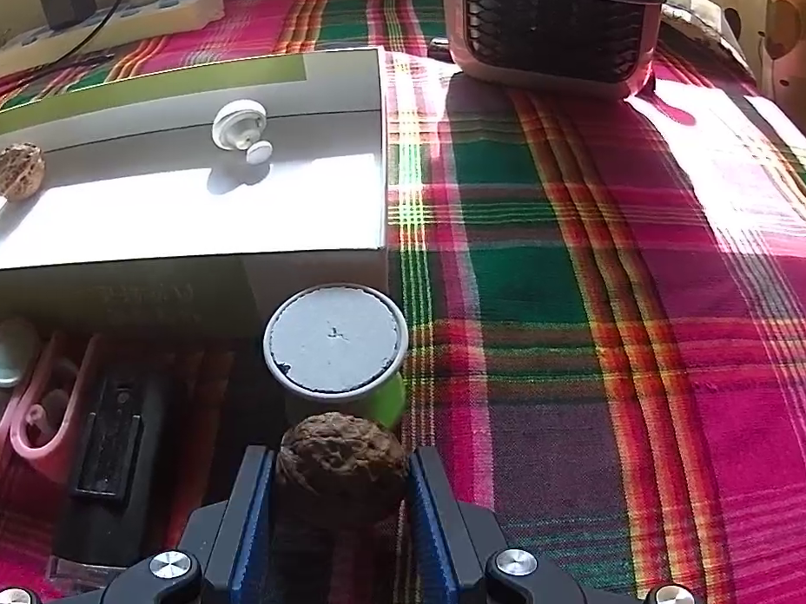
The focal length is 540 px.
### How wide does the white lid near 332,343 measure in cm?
3 centimeters.

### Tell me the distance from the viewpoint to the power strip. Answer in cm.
38 centimeters.

